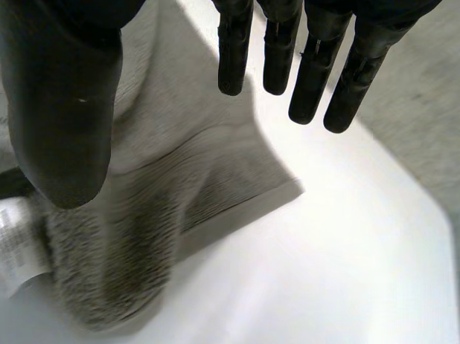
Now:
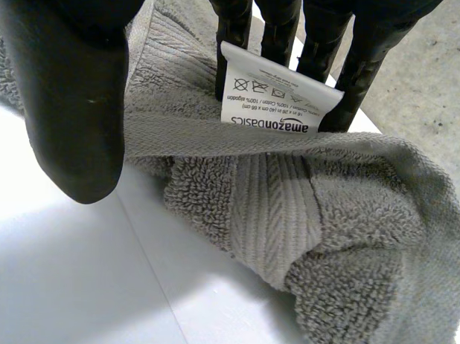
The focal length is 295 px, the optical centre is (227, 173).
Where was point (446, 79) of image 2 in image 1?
out of view
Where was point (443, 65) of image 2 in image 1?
out of view
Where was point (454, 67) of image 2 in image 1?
out of view
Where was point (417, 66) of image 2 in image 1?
out of view
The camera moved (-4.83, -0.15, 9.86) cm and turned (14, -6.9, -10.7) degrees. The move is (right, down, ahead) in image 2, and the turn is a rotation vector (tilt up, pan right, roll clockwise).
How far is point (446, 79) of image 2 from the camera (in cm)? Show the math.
Same point in image 1: out of view, so can't triangulate
Estimated depth ~ 48.2 cm
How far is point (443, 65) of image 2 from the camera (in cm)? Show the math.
Same point in image 1: out of view, so can't triangulate
Estimated depth ~ 48.2 cm
